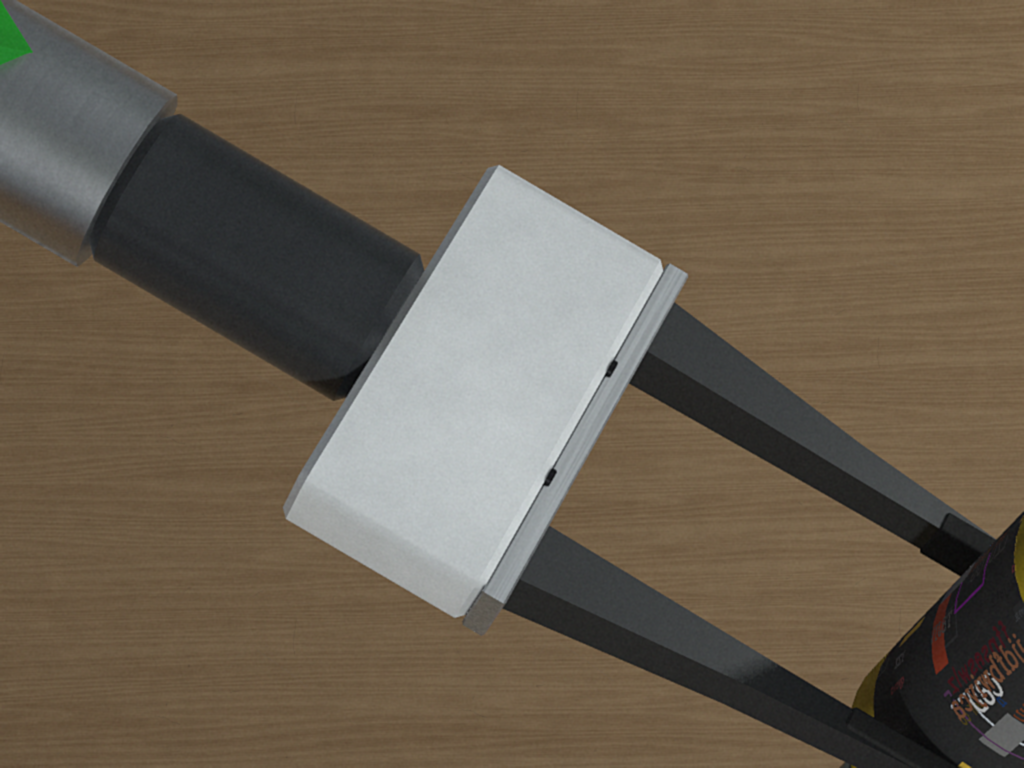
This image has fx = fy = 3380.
Find the depth of the point at column 615, row 422. Answer in m. Answer: 2.07 metres
Find the depth of the point at column 648, row 71. Answer in m. Answer: 2.17 metres
Find the depth of the point at column 310, row 586. Answer in m. Answer: 2.02 metres
Find the depth of the point at column 522, row 347. Answer in m. Answer: 0.79 metres
Find the depth of the point at column 148, row 494. Answer in m. Answer: 2.04 metres
Find the depth of the point at column 102, row 214. Answer in m. Answer: 0.78 metres
What distance is the point at column 388, row 229 from the camera at, in m? Answer: 2.12 metres
Distance, the point at column 310, row 586 to the point at column 102, row 214, in m? Answer: 1.25 metres
